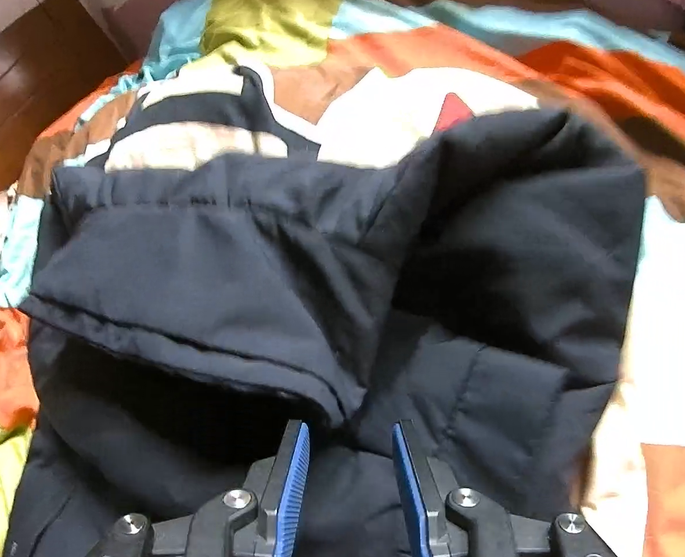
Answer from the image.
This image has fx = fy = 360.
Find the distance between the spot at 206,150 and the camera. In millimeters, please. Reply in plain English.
Along the camera's viewing axis, the spot at 206,150 is 347 millimetres out.
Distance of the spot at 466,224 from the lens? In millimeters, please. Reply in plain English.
From the viewpoint of this photo, the spot at 466,224 is 182 millimetres away.
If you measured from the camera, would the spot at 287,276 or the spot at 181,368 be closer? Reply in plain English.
Comparing the spot at 287,276 and the spot at 181,368, the smaller distance from the camera belongs to the spot at 181,368.
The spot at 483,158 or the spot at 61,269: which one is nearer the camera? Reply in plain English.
The spot at 483,158 and the spot at 61,269 differ in depth, and the closer of them is the spot at 483,158.
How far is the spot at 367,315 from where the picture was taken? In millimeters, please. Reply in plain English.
The distance from the camera to the spot at 367,315 comes out to 186 millimetres.
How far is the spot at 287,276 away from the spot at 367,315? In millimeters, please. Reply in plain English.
Between the spot at 287,276 and the spot at 367,315, the distance is 48 millimetres.
